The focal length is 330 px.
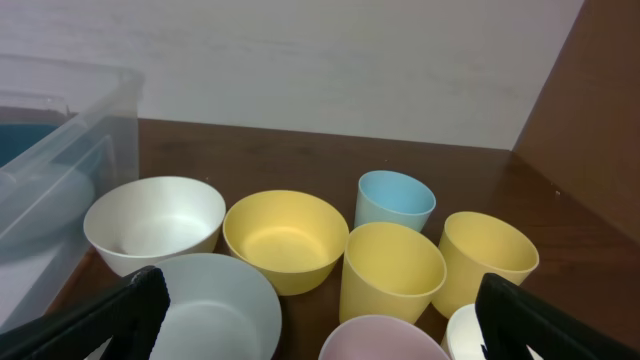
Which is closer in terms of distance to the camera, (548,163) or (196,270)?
(196,270)

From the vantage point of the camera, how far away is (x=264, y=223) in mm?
354

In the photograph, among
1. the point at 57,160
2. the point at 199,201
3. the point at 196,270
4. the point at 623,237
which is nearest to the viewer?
the point at 57,160

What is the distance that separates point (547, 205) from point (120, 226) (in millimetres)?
589

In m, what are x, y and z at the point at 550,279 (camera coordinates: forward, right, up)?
(0.363, 0.264, -0.114)

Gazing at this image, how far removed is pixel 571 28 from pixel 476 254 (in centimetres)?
50.4

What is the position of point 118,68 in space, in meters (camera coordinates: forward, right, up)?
(0.344, -0.213, 0.118)

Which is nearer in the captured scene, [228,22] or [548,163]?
[228,22]

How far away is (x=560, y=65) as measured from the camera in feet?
1.895

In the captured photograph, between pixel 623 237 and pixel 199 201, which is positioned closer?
pixel 199 201

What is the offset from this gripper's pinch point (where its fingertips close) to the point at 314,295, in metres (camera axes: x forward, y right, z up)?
(0.204, -0.002, -0.073)

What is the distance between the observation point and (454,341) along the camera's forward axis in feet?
0.637

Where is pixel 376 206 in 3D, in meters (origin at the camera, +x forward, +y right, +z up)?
(0.289, 0.053, -0.025)

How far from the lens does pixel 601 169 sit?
503mm

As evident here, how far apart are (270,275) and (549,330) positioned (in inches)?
8.81

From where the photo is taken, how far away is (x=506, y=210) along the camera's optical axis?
47.9 cm

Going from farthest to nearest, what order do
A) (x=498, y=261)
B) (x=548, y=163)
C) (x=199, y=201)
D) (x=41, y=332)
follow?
(x=548, y=163) > (x=199, y=201) > (x=498, y=261) > (x=41, y=332)

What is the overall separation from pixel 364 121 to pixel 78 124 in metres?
0.462

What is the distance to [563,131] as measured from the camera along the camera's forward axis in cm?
56.6

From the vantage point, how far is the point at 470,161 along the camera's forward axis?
0.610 m

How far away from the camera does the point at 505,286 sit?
81 mm

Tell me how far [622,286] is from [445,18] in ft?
1.447

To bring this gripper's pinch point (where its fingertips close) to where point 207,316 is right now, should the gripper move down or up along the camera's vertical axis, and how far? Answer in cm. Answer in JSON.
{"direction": "down", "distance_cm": 7.7}

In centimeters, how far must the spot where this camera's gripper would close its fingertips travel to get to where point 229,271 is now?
18.5

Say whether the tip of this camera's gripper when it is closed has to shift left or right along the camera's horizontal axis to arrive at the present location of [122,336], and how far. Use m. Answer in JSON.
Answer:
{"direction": "left", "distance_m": 0.048}

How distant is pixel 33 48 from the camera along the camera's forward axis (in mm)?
496

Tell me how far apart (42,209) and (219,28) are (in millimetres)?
383
